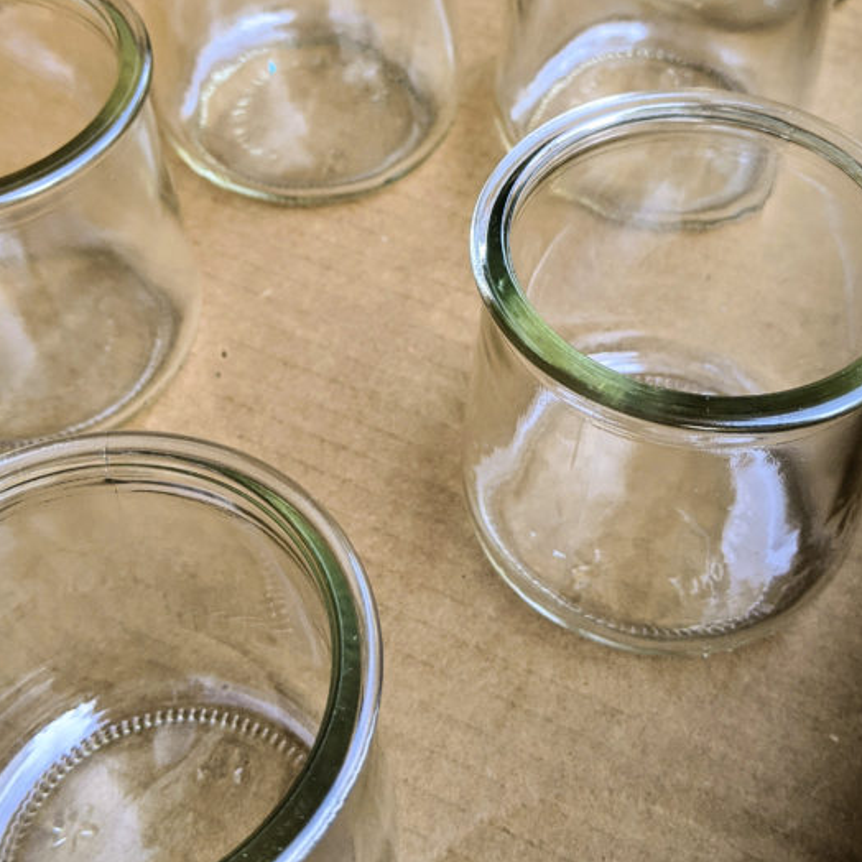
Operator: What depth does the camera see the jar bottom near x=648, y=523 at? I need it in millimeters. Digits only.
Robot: 359
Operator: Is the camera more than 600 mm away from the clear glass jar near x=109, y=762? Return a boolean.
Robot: false
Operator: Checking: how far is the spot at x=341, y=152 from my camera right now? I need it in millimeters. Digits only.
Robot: 428
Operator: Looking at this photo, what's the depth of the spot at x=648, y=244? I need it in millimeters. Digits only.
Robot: 395
